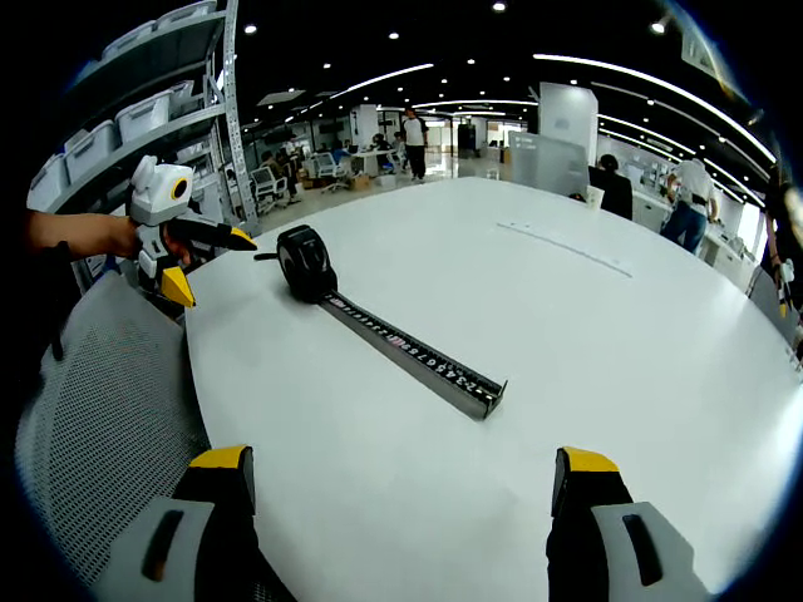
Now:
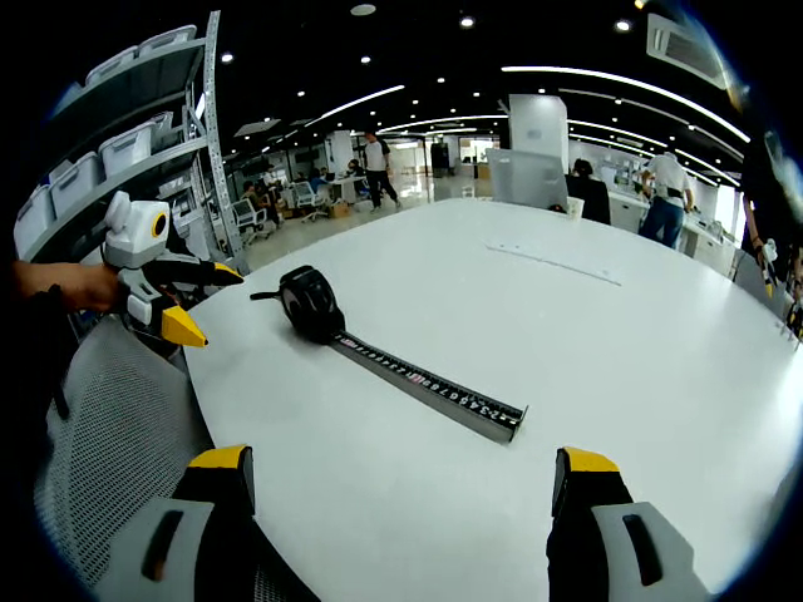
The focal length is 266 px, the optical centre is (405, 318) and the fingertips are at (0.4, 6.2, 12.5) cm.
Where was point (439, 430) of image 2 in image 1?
[415, 399]
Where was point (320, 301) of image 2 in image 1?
[312, 259]
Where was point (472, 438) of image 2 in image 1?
[446, 410]
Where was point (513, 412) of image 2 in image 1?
[491, 386]
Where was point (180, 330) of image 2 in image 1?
[174, 289]
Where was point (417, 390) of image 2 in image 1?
[395, 353]
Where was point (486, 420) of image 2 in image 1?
[461, 392]
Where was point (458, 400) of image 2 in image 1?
[435, 367]
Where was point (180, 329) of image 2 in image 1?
[174, 288]
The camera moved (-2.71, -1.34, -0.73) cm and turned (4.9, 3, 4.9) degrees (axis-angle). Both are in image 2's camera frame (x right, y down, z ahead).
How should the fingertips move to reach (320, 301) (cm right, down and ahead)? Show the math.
In image 1: (312, 259)
Lens distortion: too large to triangulate
Depth ≈ 29.4 cm
Right of the camera ≈ -9.7 cm
Down from the camera ≈ -2.0 cm
Offset = (right, down, depth) - fingertips = (-9.7, -2.0, 29.4) - (0.4, 6.2, 12.5) = (-10.1, -8.2, 16.9) cm
Between the fingers? no
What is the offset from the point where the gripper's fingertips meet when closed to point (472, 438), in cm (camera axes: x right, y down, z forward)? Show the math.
In image 1: (446, 410)
Lens distortion: too large to triangulate
Depth ≈ 19.4 cm
Right of the camera ≈ 5.4 cm
Down from the camera ≈ 9.6 cm
Offset = (right, down, depth) - fingertips = (5.4, 9.6, 19.4) - (0.4, 6.2, 12.5) = (5.0, 3.4, 6.9) cm
Between the fingers? no
